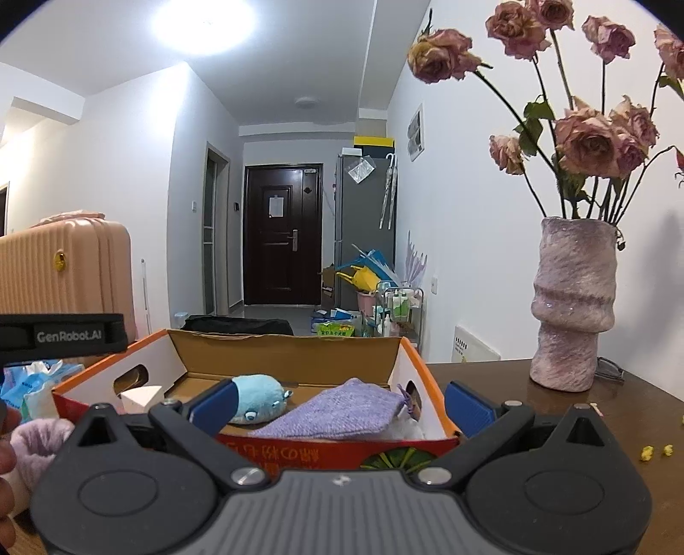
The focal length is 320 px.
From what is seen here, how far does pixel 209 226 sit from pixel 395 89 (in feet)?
8.47

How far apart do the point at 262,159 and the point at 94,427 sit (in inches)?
193.65

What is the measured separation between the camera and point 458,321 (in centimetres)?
139.2

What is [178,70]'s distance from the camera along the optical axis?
2.03 m

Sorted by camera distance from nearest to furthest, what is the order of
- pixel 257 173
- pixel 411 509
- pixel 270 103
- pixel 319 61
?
pixel 411 509 < pixel 319 61 < pixel 270 103 < pixel 257 173

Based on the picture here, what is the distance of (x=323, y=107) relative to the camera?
3422mm

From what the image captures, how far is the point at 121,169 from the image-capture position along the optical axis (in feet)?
7.14

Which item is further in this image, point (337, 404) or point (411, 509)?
point (337, 404)

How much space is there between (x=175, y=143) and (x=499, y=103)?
2.58 meters

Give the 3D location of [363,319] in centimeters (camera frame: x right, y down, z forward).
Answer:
(17.0, 10.1, 269.1)

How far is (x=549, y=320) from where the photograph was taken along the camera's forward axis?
368 mm

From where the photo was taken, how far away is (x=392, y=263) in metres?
2.92

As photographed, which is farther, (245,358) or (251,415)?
(245,358)

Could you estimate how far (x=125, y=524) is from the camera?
0.03 m

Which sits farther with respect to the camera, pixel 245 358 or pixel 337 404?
pixel 245 358

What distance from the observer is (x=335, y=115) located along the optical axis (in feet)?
12.06

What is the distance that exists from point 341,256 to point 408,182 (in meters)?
0.94

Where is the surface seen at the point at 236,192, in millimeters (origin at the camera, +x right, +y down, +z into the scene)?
(-1522, -1659, 4175)

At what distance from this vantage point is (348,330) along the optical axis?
260.6cm

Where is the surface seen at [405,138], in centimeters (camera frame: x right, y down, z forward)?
(50.8, -138.0, 229.4)

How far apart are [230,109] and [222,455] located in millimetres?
4400

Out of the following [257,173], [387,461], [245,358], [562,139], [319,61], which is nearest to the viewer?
[387,461]

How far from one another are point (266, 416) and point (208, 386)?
13.3cm
